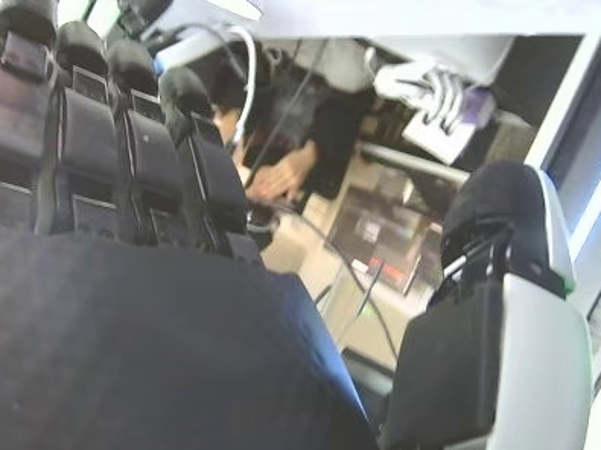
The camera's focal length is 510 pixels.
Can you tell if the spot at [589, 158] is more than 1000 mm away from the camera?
No.
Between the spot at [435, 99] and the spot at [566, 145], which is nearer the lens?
The spot at [566, 145] is closer.
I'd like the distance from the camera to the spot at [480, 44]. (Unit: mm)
I'd estimate 964 mm.
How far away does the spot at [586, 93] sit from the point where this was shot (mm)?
That's 513 mm.
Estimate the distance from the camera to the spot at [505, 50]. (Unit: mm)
It's 976 mm away.
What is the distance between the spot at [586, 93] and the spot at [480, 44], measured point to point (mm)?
About 498 mm apart.
